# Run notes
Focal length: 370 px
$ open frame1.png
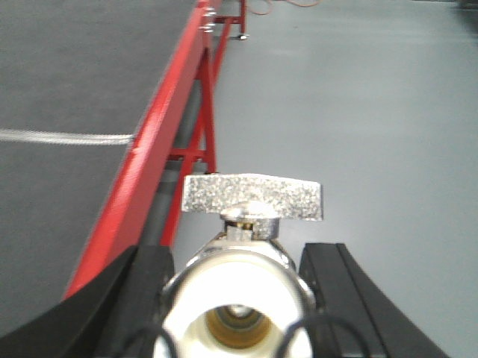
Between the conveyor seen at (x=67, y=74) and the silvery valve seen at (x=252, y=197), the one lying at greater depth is the conveyor.
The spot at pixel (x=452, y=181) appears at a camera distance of 157 centimeters.
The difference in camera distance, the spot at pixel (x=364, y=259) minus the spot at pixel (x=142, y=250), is 119 centimeters.
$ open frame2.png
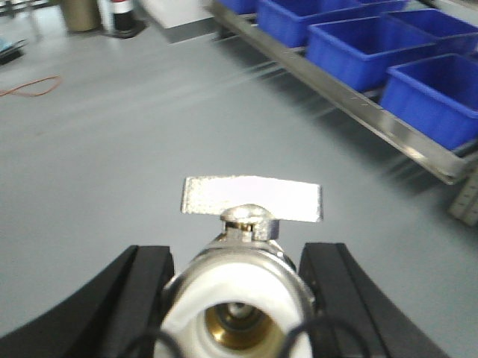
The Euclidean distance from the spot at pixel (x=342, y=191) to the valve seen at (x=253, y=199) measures 138 centimeters.
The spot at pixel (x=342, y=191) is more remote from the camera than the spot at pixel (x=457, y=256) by 21 centimeters.
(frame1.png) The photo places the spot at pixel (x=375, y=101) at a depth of 197 centimeters.
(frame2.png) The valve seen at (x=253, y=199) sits 29 centimeters from the camera.
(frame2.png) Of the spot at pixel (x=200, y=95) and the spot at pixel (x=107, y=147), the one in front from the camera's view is the spot at pixel (x=107, y=147).
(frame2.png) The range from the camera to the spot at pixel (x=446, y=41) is 155 centimeters.
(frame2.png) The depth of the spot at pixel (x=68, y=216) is 150 centimeters.
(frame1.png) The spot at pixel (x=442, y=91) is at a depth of 202 centimeters.
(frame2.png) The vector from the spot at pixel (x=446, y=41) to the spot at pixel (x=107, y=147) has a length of 158 centimeters.
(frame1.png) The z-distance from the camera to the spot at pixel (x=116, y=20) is 107 centimeters.
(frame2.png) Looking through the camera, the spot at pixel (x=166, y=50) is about 242 centimeters away.
